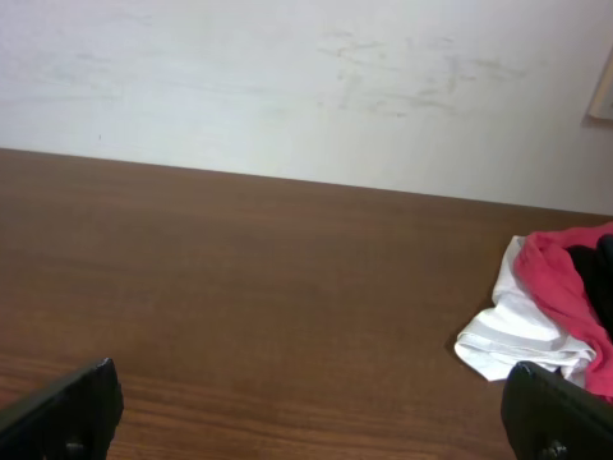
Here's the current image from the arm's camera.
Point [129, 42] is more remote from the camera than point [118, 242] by 0.11 metres.
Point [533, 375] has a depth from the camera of 0.08 metres.
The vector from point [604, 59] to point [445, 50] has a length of 0.20 metres.
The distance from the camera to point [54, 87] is 0.59 metres.
